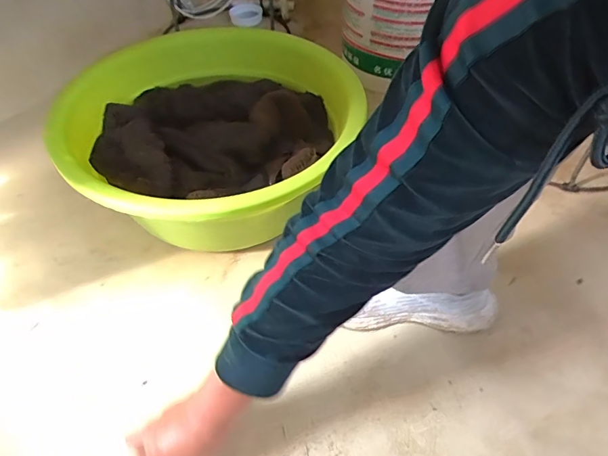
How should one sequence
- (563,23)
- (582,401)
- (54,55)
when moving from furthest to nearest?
(54,55)
(582,401)
(563,23)

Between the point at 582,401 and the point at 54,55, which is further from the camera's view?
the point at 54,55

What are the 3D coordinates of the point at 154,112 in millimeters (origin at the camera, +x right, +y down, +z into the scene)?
(-253, -194, 723)

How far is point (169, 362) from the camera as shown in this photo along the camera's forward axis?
1.976 feet

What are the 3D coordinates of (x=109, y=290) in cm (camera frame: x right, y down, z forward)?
(-30.0, 9.7, 66.2)

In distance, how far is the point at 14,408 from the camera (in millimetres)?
569

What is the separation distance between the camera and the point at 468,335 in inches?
24.09

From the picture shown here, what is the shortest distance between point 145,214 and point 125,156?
175mm

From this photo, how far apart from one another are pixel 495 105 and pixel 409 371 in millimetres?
455

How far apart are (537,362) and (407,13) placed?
662mm

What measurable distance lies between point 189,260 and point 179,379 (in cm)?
18.9

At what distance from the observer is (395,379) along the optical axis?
1.898 ft

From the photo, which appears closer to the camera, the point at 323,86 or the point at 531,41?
the point at 531,41

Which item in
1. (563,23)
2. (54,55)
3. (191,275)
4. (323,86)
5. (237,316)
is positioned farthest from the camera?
(54,55)

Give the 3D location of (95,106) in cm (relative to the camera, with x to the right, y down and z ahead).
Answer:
(-35.0, -20.4, 71.9)

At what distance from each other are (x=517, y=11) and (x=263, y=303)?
28.3 cm

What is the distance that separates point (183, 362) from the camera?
23.72 inches

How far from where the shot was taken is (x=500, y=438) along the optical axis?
524mm

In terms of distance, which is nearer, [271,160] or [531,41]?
[531,41]

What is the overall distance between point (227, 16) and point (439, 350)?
1.10m

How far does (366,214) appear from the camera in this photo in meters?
0.30

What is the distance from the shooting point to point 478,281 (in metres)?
0.55

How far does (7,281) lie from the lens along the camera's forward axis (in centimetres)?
66.6
